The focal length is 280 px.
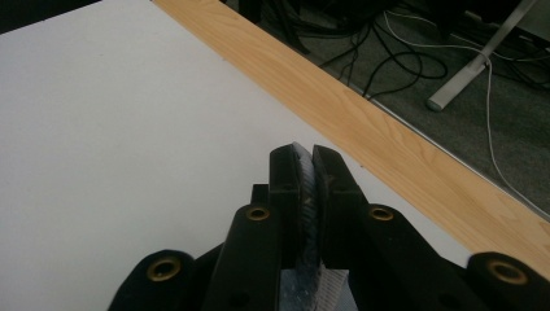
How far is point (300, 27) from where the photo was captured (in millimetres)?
1446

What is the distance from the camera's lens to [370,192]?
251mm

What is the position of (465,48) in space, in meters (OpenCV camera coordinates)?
(1.025, -0.574, 1.505)

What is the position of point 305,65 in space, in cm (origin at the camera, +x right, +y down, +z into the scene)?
(4.1, -11.9, 37.2)

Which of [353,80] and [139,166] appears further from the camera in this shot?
[353,80]

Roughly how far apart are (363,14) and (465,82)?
60.2 cm

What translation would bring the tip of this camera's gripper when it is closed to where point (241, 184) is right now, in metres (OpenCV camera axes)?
(-0.037, 0.019, 0.133)

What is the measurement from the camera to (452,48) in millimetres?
1512

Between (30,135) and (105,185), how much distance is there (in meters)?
0.10

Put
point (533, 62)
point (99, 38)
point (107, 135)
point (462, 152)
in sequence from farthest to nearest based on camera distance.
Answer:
point (533, 62) → point (462, 152) → point (99, 38) → point (107, 135)

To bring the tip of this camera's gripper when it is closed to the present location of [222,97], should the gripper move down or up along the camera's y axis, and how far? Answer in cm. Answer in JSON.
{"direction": "up", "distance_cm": 6.8}

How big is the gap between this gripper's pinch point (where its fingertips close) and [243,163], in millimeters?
150

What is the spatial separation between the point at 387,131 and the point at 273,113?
0.437ft

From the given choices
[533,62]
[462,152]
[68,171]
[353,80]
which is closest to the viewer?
[68,171]

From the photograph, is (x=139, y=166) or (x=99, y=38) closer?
(x=139, y=166)

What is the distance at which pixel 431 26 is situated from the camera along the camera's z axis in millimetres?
1618

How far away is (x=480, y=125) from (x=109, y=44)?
1.39m

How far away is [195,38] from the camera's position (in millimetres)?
354

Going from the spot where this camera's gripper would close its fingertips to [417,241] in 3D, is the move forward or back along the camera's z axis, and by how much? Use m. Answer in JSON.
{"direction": "back", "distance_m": 0.052}

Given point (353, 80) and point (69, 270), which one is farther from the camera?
point (353, 80)

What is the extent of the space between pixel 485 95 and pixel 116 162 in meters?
1.58

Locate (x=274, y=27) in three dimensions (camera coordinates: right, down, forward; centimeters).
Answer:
(-0.1, -63.3, 139.7)

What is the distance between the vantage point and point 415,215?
24.2cm

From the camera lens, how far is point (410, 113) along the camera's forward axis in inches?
47.69

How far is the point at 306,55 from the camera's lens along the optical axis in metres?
1.37

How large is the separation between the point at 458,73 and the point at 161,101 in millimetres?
1486

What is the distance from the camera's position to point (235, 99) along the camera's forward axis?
11.86 inches
